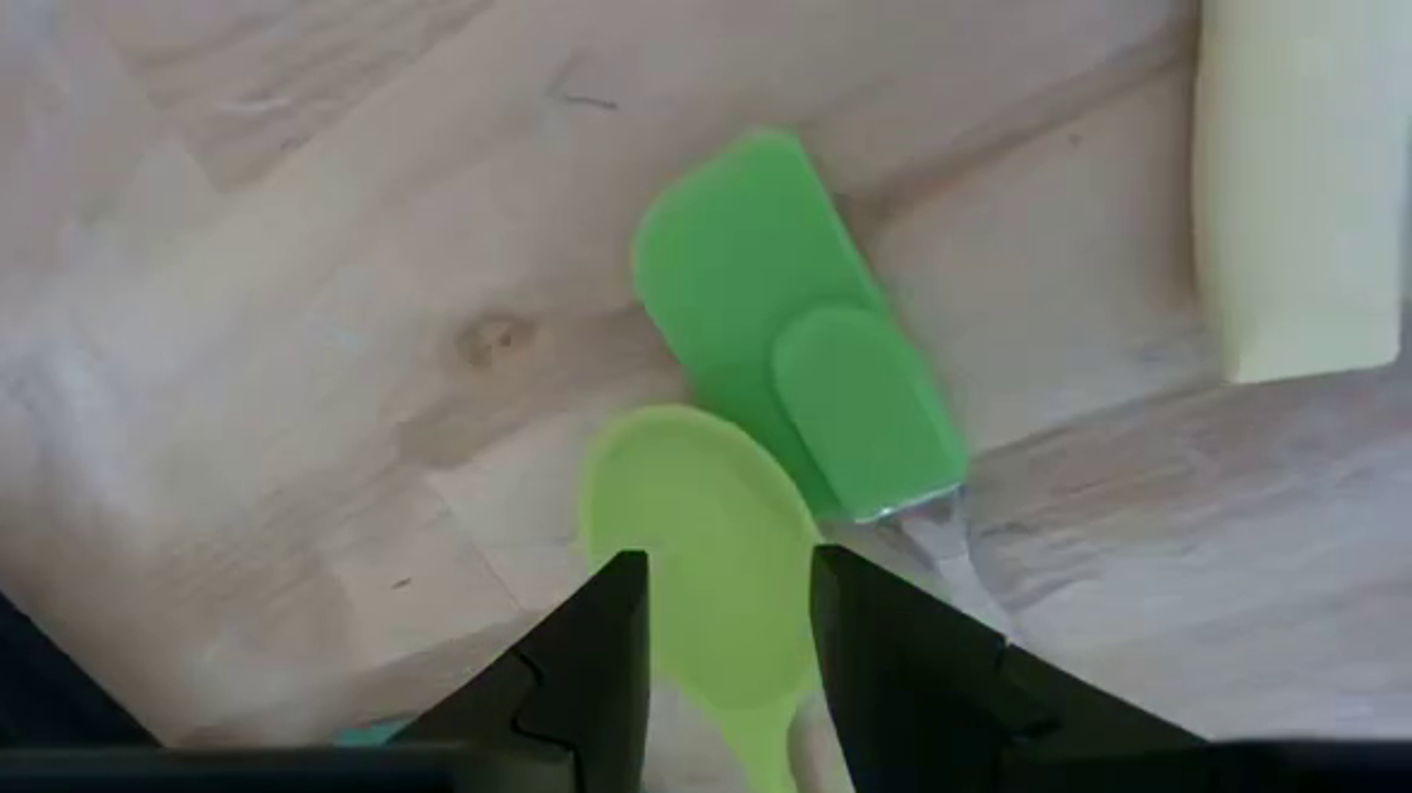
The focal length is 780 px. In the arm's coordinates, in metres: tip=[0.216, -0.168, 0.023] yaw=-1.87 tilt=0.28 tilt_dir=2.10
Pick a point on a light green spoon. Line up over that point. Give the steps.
Light green spoon: at (689, 494)
Where the gripper would land: (742, 467)
Error right in the picture ≈ -0.009 m
Error up in the picture ≈ -0.008 m
Picture right, in the arm's axes = (cos(yaw), sin(yaw)) = (cos(-1.87), sin(-1.87)) = (-0.295, -0.956)
Picture up, in the arm's axes = (-sin(yaw), cos(yaw)) = (0.956, -0.295)
Move = error right · picture right + error up · picture up = -0.009 · (-0.295, -0.956) + (-0.008) · (0.956, -0.295) = (-0.005, 0.011) m
Goal = tip + move = (0.216, -0.168) + (-0.005, 0.011) = (0.211, -0.157) m
Distance to move = √((-0.005)² + 0.011²) = 0.012 m
Lined up to begin with (within 0.02 m)? 0.012 < 0.02, so yes
